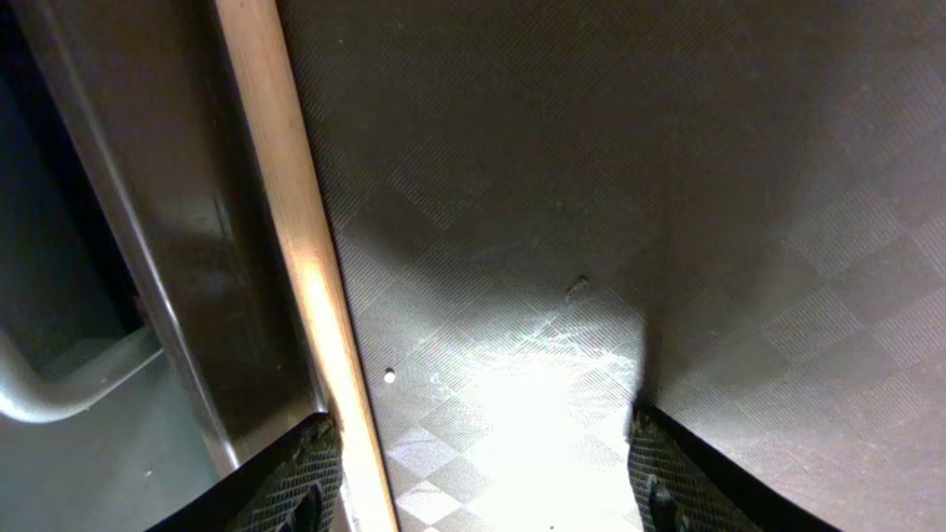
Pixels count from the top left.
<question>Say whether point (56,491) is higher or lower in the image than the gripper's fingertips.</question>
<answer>Point (56,491) is lower in the image.</answer>
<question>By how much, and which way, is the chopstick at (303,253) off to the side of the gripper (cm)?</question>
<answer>Roughly 3 centimetres left for the chopstick at (303,253).</answer>
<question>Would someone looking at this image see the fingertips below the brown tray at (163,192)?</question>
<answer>Yes.</answer>
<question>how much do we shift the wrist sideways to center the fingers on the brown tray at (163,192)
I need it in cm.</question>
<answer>Roughly 4 centimetres left for the brown tray at (163,192).</answer>
